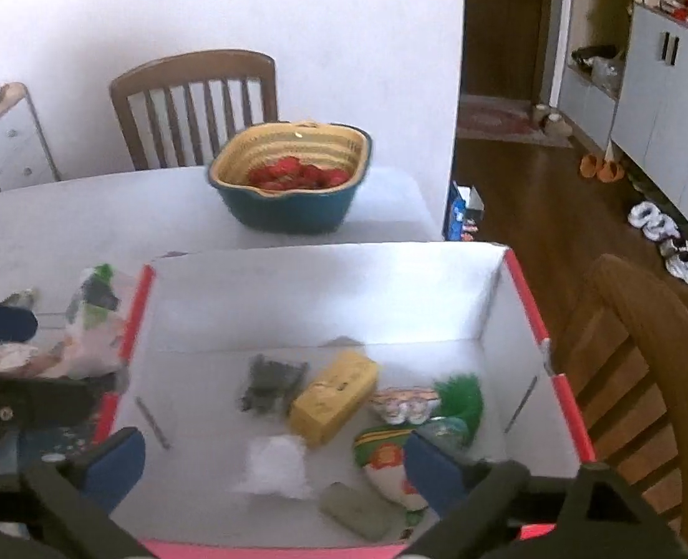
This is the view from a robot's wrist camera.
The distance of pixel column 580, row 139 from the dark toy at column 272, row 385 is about 281.1 centimetres.
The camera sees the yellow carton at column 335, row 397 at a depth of 33.6 centimetres.
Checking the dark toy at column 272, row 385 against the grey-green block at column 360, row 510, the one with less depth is the grey-green block.
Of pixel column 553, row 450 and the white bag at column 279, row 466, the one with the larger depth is the white bag at column 279, row 466.
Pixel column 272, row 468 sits 31.2 centimetres from the camera.
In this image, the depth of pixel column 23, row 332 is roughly 19.5 centimetres.
